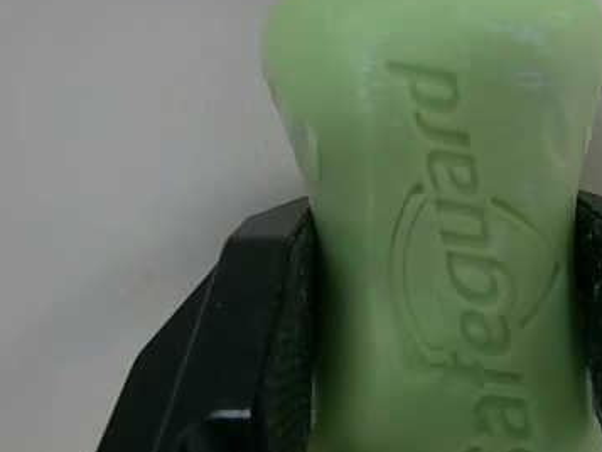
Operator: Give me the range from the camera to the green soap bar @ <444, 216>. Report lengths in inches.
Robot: about 3.1 in
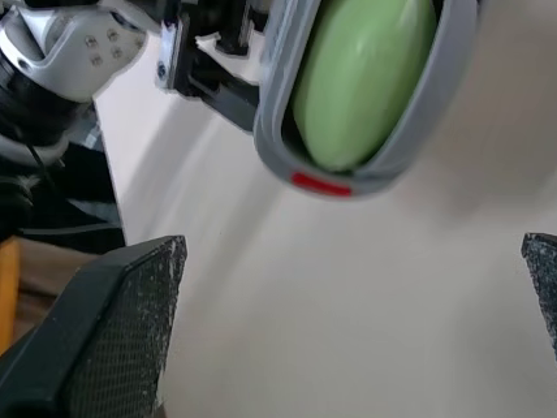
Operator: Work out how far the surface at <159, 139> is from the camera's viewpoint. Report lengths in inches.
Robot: about 17.2 in
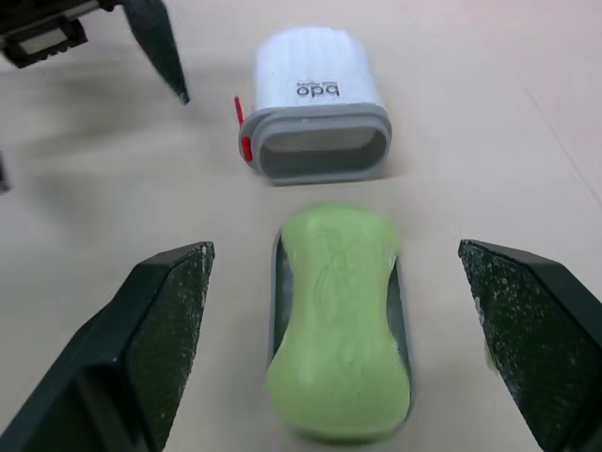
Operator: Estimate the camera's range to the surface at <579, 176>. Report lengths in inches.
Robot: about 8.7 in
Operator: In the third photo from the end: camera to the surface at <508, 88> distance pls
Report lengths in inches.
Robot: about 3.0 in
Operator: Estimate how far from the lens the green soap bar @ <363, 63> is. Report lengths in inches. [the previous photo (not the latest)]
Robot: about 4.4 in
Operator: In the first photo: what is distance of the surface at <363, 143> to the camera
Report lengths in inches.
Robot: about 3.1 in
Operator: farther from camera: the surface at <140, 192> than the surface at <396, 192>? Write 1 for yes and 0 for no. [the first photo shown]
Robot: 1
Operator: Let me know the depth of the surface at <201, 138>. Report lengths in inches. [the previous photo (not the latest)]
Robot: about 14.5 in
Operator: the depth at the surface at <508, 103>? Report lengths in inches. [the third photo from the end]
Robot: about 3.0 in
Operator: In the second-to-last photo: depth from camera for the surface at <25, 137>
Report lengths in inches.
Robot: about 12.3 in
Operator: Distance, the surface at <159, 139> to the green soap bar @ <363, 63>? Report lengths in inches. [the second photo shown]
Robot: about 13.7 in
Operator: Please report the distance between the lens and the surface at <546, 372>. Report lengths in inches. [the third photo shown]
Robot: about 2.6 in
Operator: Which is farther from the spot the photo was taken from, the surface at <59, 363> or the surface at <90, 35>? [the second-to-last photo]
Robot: the surface at <90, 35>
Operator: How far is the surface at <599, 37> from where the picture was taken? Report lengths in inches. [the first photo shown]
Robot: about 3.2 in
